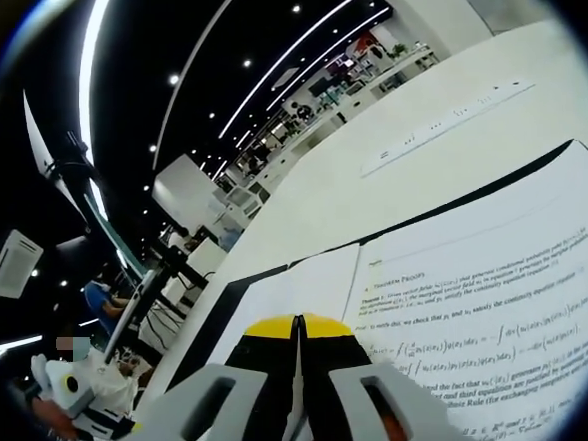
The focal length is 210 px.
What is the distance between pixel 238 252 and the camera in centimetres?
49.8

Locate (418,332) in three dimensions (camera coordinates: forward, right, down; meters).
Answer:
(0.073, 0.056, 0.050)

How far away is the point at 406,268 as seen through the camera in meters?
0.108

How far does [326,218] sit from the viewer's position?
0.864 ft

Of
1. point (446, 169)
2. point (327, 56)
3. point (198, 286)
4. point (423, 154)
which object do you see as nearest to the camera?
point (446, 169)

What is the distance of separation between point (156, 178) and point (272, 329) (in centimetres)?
498.6

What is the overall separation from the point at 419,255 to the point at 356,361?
0.238 ft

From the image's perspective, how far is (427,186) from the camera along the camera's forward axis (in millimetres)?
153

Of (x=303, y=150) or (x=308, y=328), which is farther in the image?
(x=303, y=150)

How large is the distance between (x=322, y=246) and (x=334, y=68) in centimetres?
504.3

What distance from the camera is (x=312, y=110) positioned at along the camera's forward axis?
5.055 meters

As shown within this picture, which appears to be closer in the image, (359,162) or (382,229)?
(382,229)

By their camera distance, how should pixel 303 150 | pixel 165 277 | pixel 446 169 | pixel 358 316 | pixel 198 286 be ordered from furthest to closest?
pixel 303 150, pixel 198 286, pixel 165 277, pixel 446 169, pixel 358 316

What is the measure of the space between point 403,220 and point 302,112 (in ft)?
18.832

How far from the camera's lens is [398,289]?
0.336 feet

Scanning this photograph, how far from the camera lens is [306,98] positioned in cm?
528.3

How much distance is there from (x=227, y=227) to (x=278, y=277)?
4.055 metres

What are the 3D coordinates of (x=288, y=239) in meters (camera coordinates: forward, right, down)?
(0.308, -0.008, 0.028)

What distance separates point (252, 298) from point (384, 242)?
175 millimetres

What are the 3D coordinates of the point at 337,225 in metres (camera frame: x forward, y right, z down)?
(0.229, 0.048, 0.005)

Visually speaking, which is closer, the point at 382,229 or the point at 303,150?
the point at 382,229

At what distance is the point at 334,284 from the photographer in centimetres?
14.6

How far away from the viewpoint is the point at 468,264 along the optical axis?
0.241 ft
